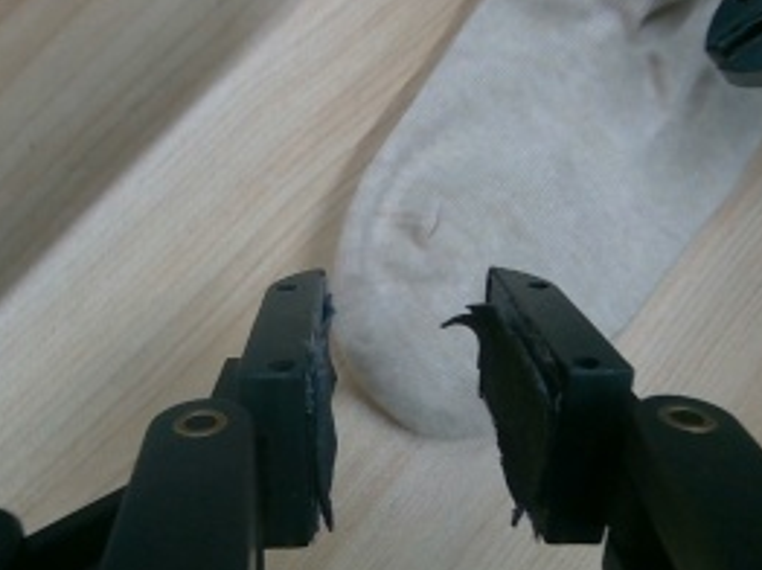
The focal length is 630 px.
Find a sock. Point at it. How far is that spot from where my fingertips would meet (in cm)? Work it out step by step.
Where the fingertips would meet: pixel (391, 307), depth ≈ 10.8 cm
Sock: pixel (556, 167), depth ≈ 16.6 cm
Forward = object depth - fingertip depth = 16.6 - 10.8 = 5.8 cm
Right of the fingertips ≈ 4.6 cm
Down from the fingertips ≈ -4.0 cm
Total distance = √(forward² + right² + down²) = √(5.8² + 4.6² + (-4.0)²) = 8.4 cm
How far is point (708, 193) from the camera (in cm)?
17.6
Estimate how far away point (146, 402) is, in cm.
13.9
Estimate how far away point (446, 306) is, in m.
0.156
